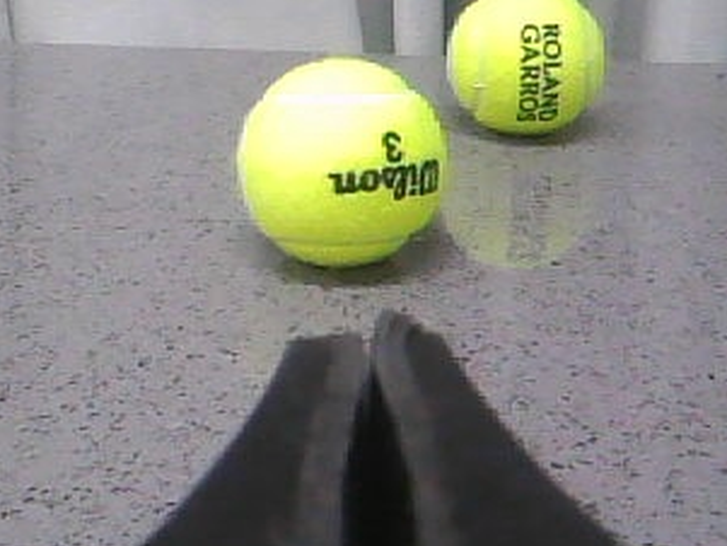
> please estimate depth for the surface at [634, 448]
0.305 meters
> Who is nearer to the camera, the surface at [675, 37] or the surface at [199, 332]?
the surface at [199, 332]
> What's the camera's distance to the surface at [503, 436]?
0.099 meters
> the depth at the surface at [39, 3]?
0.666 meters
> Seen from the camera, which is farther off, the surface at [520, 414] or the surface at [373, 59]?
the surface at [373, 59]
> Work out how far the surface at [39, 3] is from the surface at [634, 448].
0.483 meters
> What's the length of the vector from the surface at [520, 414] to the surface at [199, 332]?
0.100 meters
